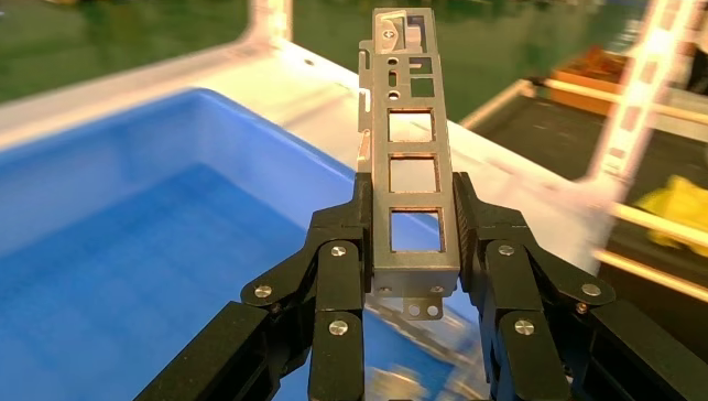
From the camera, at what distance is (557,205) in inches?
19.64

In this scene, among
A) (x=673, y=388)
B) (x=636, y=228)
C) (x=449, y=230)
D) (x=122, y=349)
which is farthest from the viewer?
(x=636, y=228)

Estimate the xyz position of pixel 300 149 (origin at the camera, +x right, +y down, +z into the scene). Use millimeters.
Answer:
(-43, -41, 387)

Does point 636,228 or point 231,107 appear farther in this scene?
point 636,228

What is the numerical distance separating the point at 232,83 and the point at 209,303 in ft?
1.017

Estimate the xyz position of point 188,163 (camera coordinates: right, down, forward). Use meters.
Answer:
(-0.151, -0.034, 0.448)

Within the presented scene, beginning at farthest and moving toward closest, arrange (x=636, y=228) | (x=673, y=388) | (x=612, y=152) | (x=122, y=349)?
(x=636, y=228)
(x=612, y=152)
(x=122, y=349)
(x=673, y=388)

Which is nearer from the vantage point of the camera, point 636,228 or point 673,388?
point 673,388

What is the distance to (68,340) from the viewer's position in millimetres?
303

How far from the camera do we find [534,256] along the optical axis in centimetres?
11.6

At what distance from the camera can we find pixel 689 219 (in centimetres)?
91.3

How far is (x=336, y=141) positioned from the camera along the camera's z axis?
51.3 cm

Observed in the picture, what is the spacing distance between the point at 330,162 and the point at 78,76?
9.880 ft

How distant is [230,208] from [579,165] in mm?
999

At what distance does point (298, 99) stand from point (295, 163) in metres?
0.191

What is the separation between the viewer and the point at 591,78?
4.832 feet

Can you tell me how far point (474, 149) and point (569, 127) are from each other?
932mm

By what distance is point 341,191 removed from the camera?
0.380 metres

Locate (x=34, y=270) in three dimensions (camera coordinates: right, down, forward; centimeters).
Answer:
(-21.5, 4.7, 33.6)

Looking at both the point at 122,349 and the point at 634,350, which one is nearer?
the point at 634,350

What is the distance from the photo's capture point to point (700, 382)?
0.254ft

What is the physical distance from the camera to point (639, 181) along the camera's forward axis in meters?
1.096

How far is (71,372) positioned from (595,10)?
5313 mm
